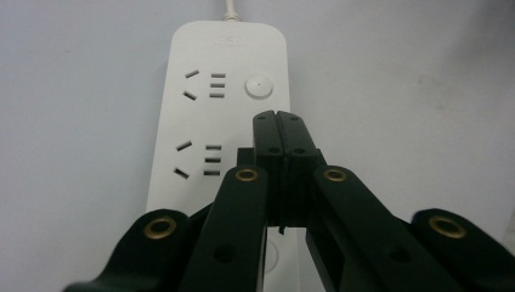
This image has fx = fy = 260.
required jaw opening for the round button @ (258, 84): 1.4 cm.
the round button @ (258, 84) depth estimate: 14.3 cm.
